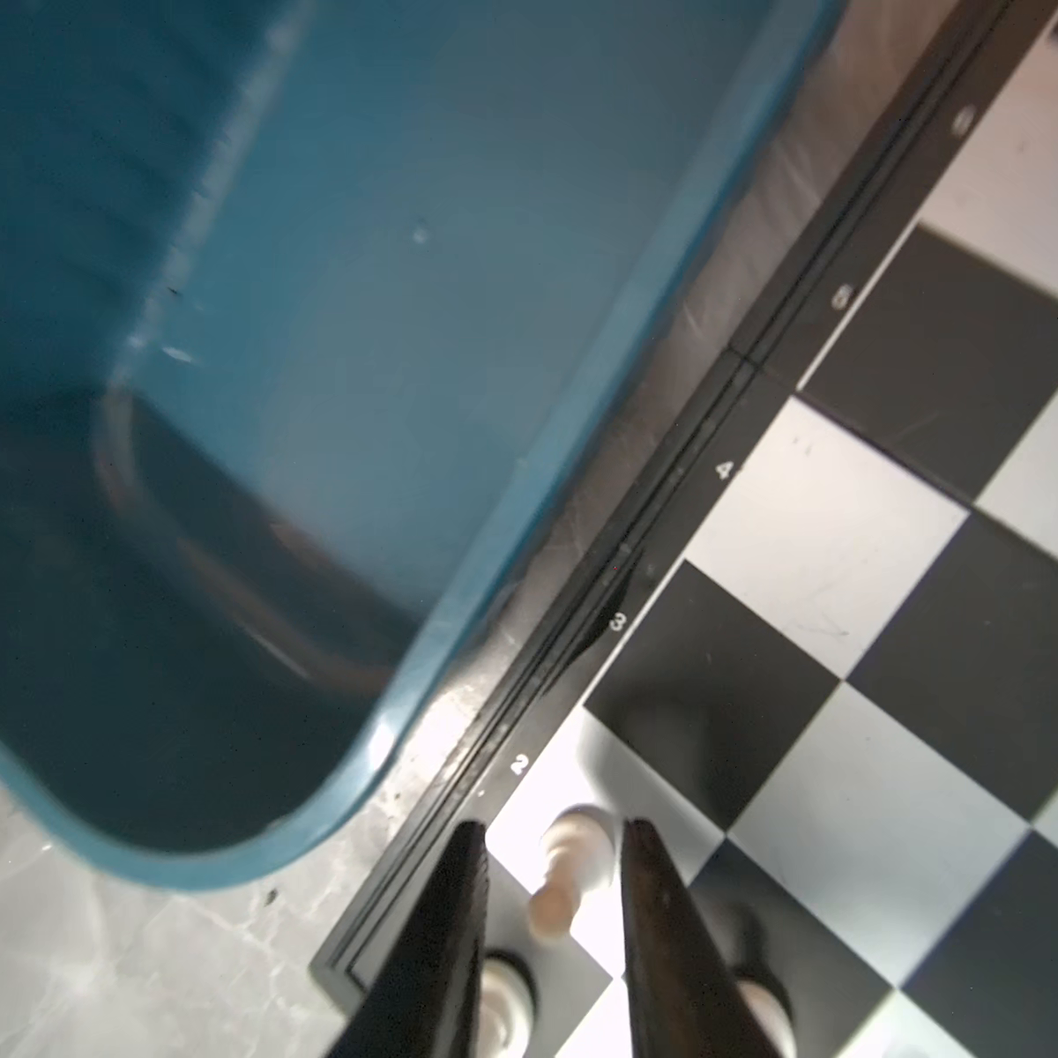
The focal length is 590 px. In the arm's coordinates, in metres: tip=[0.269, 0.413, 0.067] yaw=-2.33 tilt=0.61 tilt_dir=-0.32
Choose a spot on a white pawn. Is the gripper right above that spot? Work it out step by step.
White pawn: pixel (580, 853)
Where the gripper would land: (583, 787)
Offset right in the picture ~ 0.001 m
Offset up in the picture ~ -0.009 m
Picture right, in the arm's axes = (cos(yaw), sin(yaw)) = (cos(-2.33), sin(-2.33)) = (-0.688, -0.725)
Picture up, in the arm's axes = (-sin(yaw), cos(yaw)) = (0.725, -0.688)
Move = offset right * picture right + offset up * picture up = 0.001 * (-0.688, -0.725) + (-0.009) * (0.725, -0.688) = (-0.007, 0.005) m
New position = tip + move = (0.269, 0.413) + (-0.007, 0.005) = (0.262, 0.418) m
Distance to move = sqrt((-0.007)**2 + 0.005**2) = 0.009 m
Lined up (within 0.02 m)? 0.009 < 0.02, so yes
